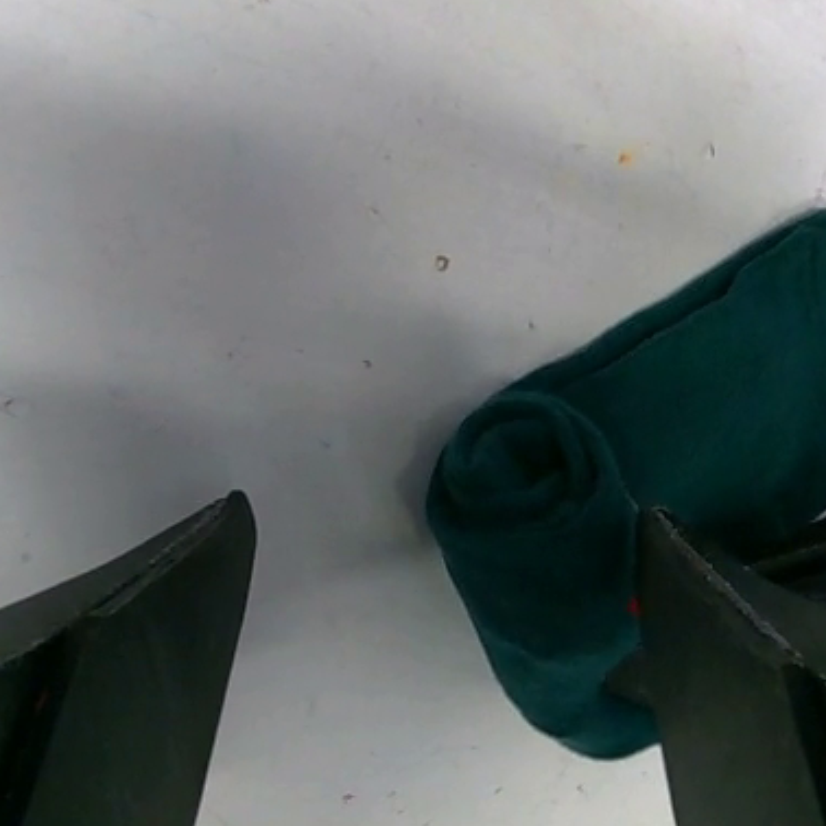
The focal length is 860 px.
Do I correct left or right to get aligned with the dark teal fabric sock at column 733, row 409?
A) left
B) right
B
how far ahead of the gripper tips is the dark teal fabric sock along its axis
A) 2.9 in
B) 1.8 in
B
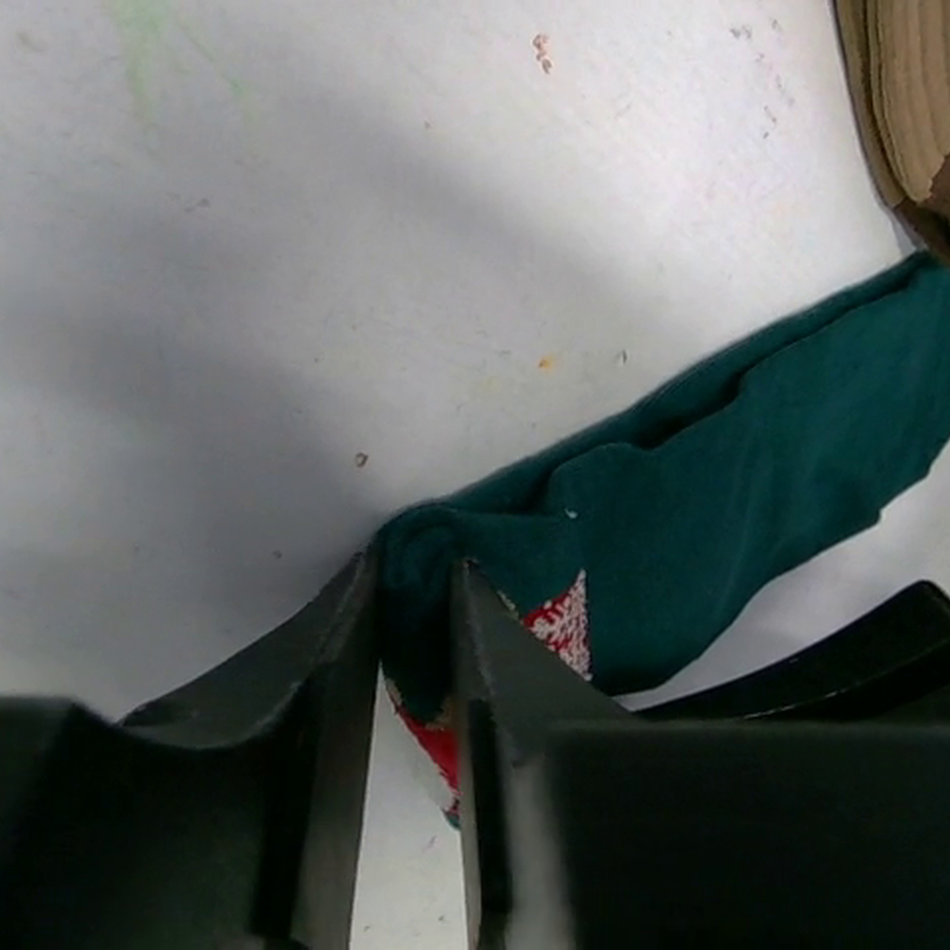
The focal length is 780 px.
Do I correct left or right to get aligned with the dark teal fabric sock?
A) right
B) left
A
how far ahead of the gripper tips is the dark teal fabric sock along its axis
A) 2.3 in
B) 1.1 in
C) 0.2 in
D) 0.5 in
B
